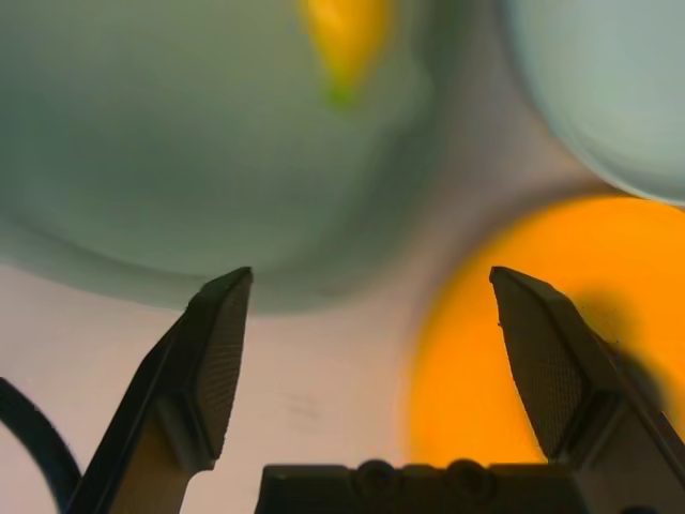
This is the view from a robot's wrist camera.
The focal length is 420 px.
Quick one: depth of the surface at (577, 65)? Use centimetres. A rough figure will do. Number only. 21
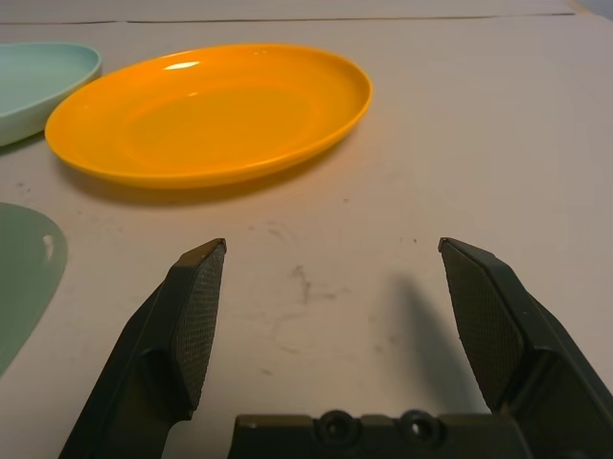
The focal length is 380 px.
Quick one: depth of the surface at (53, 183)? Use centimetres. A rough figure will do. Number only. 23
